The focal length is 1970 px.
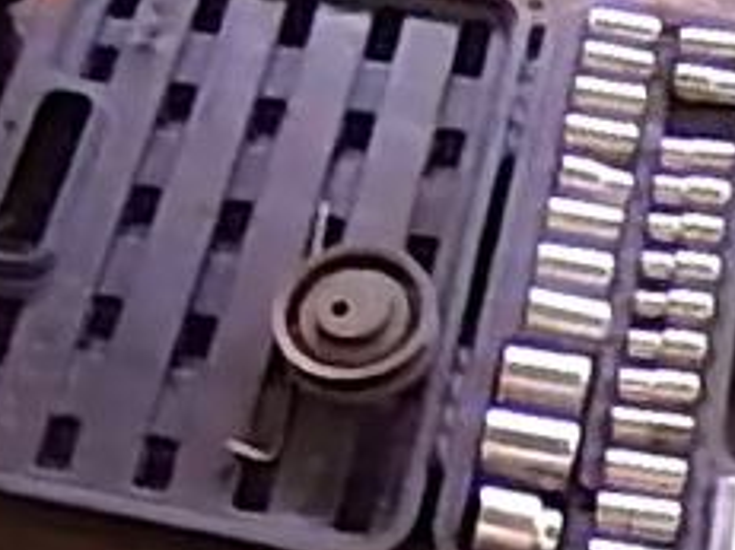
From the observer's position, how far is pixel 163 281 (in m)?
1.048

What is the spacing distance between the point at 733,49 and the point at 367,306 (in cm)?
26.2

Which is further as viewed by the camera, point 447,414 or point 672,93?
point 672,93

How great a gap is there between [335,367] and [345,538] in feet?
0.302

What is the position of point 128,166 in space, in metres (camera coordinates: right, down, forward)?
(-0.131, -0.059, 1.085)

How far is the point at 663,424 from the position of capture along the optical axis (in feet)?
3.124

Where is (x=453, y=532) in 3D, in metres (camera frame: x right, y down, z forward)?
(0.040, 0.120, 0.921)

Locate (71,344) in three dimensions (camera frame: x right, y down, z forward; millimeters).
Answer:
(-150, 35, 994)

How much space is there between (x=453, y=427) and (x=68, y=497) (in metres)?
0.189

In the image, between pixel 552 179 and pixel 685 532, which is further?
pixel 552 179

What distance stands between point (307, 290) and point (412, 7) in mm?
218

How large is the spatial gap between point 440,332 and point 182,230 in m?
0.172

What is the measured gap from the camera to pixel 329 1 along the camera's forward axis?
3.689ft

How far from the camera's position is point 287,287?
99.0 cm

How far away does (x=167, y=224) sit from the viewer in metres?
1.069

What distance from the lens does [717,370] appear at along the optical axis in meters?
0.969

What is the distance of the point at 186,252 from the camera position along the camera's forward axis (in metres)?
1.054

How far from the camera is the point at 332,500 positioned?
957 millimetres

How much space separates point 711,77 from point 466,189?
14.5 centimetres

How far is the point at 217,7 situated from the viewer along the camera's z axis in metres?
1.105
